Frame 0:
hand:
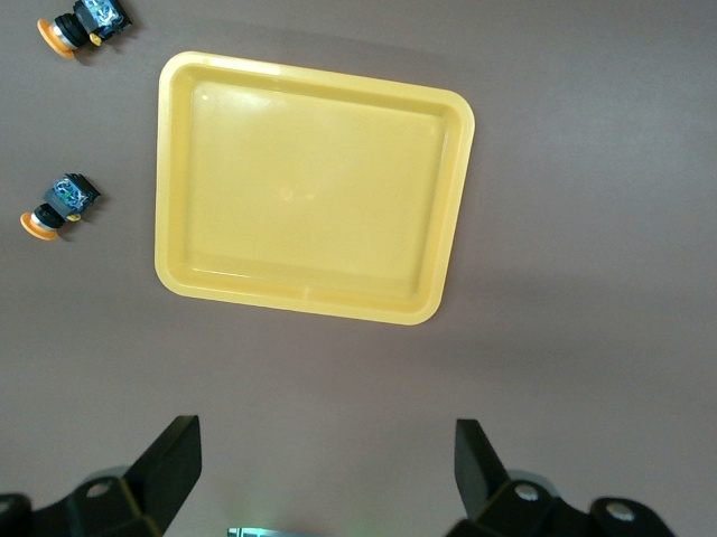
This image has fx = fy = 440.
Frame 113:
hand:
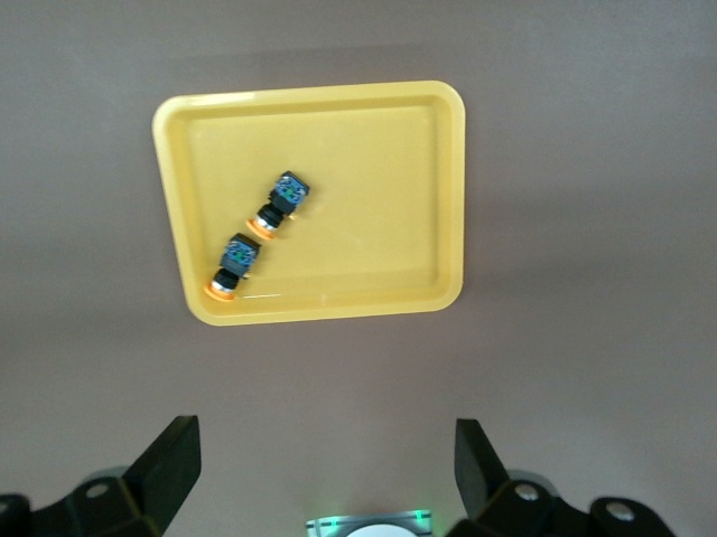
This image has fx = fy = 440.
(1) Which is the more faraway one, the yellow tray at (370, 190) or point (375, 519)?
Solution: point (375, 519)
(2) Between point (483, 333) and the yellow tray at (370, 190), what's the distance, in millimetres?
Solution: roughly 245 mm
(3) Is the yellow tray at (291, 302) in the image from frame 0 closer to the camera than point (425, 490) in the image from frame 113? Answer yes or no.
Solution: yes
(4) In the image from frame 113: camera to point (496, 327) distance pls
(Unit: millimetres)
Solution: roughly 578 mm
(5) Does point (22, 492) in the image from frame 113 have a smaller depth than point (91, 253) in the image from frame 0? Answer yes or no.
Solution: no
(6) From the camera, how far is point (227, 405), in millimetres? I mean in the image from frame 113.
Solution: roughly 601 mm
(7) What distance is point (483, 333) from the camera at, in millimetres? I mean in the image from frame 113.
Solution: roughly 580 mm
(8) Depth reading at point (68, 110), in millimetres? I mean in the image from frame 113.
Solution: roughly 474 mm
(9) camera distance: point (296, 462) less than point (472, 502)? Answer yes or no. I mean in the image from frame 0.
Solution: no
